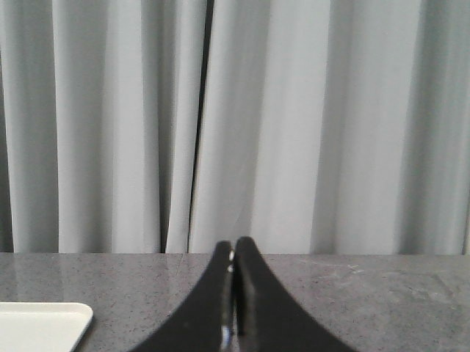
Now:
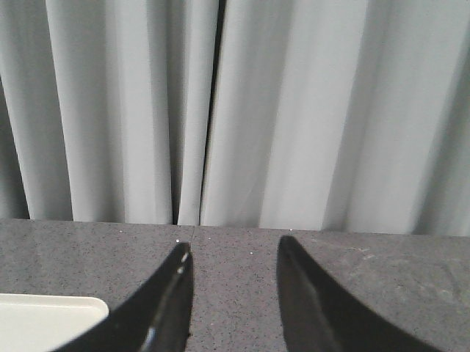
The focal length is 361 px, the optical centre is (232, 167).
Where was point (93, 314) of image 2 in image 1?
[78, 319]
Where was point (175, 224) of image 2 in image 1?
[162, 252]
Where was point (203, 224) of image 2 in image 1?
[191, 251]
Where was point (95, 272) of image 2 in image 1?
[80, 287]
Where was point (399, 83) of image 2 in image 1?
[366, 108]
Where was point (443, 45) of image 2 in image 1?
[397, 72]
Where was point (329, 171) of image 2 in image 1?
[311, 191]
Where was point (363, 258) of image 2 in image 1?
[353, 272]
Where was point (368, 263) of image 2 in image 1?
[358, 275]
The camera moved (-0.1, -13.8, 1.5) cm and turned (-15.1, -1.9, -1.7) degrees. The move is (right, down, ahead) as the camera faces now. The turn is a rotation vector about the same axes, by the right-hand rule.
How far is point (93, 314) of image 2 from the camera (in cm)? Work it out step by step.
In image 1: (78, 319)
Lens distortion: small
Corrected for the turn = (78, 319) rotated by (15.1, 1.9, 1.7) degrees = (99, 211)
Shift in y = 211 − 314 = -103 px
Pixels from centre = 211 − 167 = 44 px
Depth = (focal length × move down − pixels from centre × move ahead) ÷ shift = (361 × (-13.8) − 44 × 1.5) ÷ (-103) = (-4981.8 − 66) ÷ (-103) = -5047.8 ÷ (-103) = 49.0 cm
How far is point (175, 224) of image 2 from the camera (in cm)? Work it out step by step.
In image 1: (162, 252)
Lens distortion: small
Corrected for the turn = (162, 252) rotated by (15.1, 1.9, 1.7) degrees = (175, 153)
Shift in y = 153 − 224 = -71 px
Pixels from centre = 153 − 167 = -14 px
Depth = (focal length × move down − pixels from centre × move ahead) ÷ shift = (361 × (-13.8) − (-14) × 1.5) ÷ (-71) = (-4981.8 − (-21)) ÷ (-71) = -4960.8 ÷ (-71) = 69.9 cm
